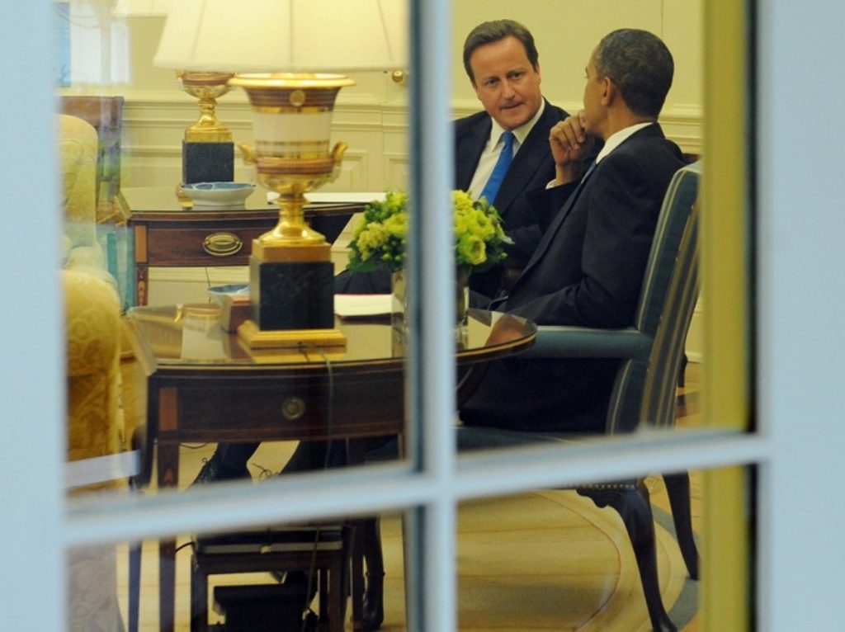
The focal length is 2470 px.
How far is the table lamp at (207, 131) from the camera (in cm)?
583.1
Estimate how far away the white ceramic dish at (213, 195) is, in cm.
536.3
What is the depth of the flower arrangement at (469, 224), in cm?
437.1
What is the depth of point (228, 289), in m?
4.41
